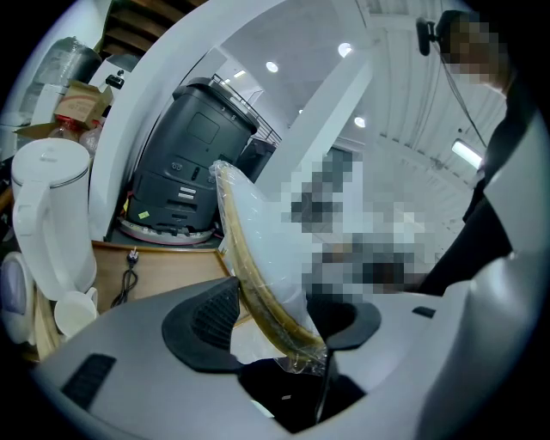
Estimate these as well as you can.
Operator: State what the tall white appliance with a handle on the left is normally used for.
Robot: Boiling water
Operator: which is nearer, the dark grey machine seen at (194, 163) or pixel (232, 153)
Format: JSON
Robot: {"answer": "dark grey machine seen at (194, 163)"}
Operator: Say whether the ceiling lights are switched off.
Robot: No, they are lit.
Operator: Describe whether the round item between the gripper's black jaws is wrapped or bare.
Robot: It is wrapped in clear plastic.
